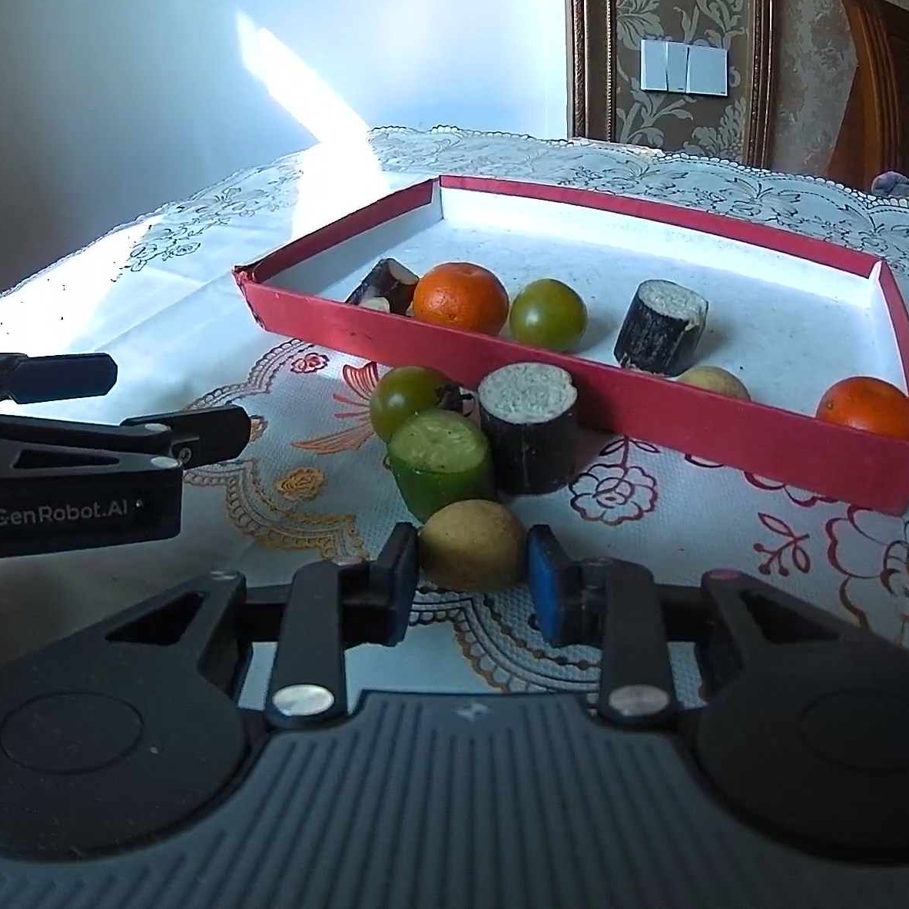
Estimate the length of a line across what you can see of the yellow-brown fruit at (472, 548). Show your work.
True span ≈ 2.4 cm
Opposite edges: (472, 499), (472, 592)
Span in pixels = 592 - 499 = 93 px
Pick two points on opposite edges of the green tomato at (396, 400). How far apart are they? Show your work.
True span ≈ 3.0 cm
Opposite edges: (370, 418), (438, 372)
Span in pixels = √((438 - 370)² + (418 - 372)²) = 82 px
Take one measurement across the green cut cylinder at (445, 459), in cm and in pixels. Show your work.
True span ≈ 3.1 cm
Opposite edges: (393, 477), (488, 445)
Span in pixels = √((488 - 393)² + (477 - 445)²) = 100 px
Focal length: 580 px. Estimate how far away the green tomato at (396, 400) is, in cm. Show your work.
Distance from the camera = focal length · true span / span in pixels = 580 · 3.0 / 82 = 21.2 cm
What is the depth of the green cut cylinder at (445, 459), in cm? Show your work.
Distance from the camera = focal length · true span / span in pixels = 580 · 3.1 / 100 = 18.0 cm
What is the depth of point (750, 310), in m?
0.284
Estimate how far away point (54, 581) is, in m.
0.160
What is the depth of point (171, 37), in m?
0.697
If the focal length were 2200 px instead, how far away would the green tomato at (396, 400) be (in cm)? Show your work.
Distance from the camera = focal length · true span / span in pixels = 2200 · 3.0 / 82 = 80.5 cm
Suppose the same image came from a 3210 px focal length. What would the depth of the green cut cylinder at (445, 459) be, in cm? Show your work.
Distance from the camera = focal length · true span / span in pixels = 3210 · 3.1 / 100 = 99.5 cm
